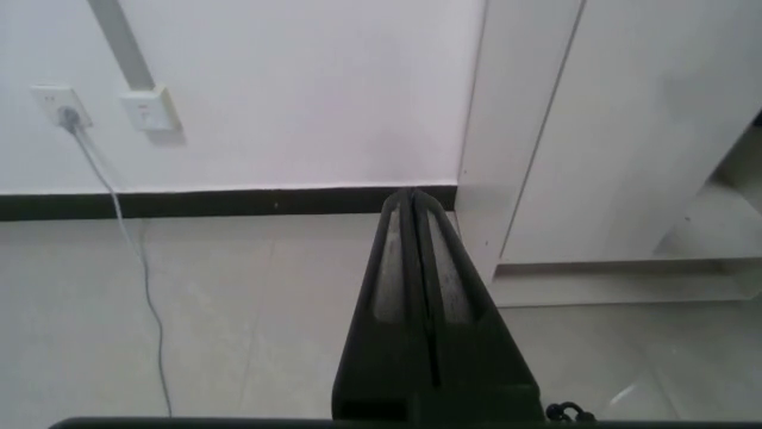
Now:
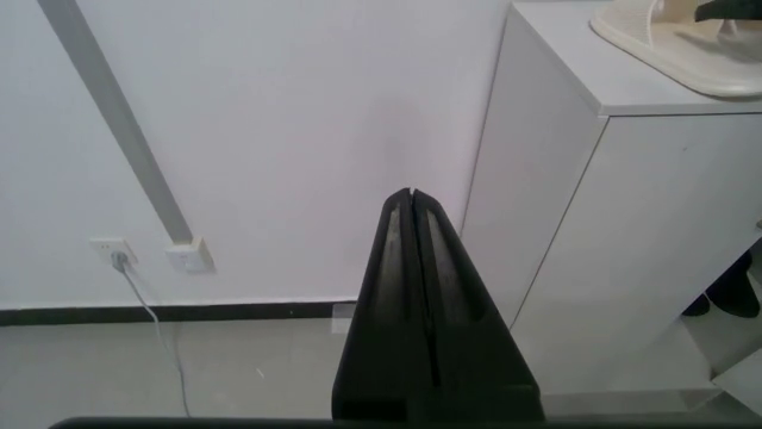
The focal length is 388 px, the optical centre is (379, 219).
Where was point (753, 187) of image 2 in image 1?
out of view
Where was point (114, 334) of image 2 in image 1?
[73, 232]
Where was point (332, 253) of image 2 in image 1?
[320, 110]
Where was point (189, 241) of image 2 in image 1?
[150, 87]
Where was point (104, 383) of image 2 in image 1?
[55, 279]
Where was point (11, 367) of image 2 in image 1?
out of view
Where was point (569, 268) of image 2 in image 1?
out of view
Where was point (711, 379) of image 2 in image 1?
out of view
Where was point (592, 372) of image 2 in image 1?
[646, 215]
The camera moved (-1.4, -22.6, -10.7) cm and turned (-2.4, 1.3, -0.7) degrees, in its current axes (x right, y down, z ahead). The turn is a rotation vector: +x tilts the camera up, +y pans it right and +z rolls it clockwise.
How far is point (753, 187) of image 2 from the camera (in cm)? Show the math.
In image 1: out of view, so can't triangulate
Depth ≈ 27.6 cm
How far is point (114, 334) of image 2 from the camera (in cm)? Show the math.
In image 1: (73, 232)
Lens distortion: small
Without the rotation = (73, 232) rotated by (2.4, -1.3, 0.7) degrees = (59, 212)
Parallax in y = 212 − 334 = -122 px
Pixels from centre = 212 − 219 = -7 px
Depth = (focal length × move down − pixels from centre × move ahead) / parallax = (388 × (-22.6) − (-7) × (-10.7)) / (-122) = (-8768.8 − 74.9) / (-122) = -8843.7 / (-122) = 72.5 cm
